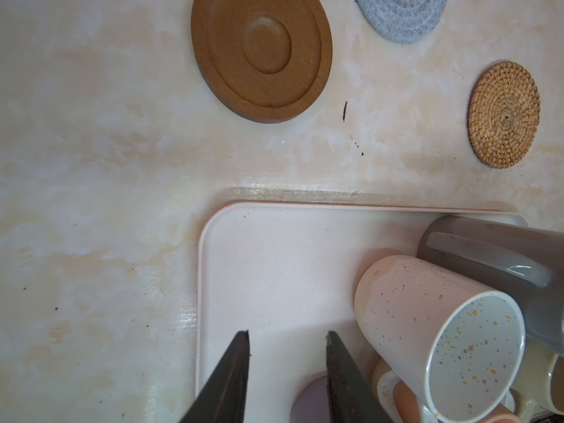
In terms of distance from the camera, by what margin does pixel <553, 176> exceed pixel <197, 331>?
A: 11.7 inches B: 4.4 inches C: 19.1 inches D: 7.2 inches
B: 4.4 inches
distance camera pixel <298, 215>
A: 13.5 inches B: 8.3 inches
B: 8.3 inches
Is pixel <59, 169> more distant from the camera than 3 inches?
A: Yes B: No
A: Yes
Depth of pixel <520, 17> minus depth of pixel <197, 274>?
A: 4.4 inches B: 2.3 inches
B: 2.3 inches
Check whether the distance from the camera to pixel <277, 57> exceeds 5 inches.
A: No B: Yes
B: Yes
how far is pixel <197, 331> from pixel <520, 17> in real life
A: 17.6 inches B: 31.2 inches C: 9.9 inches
A: 17.6 inches
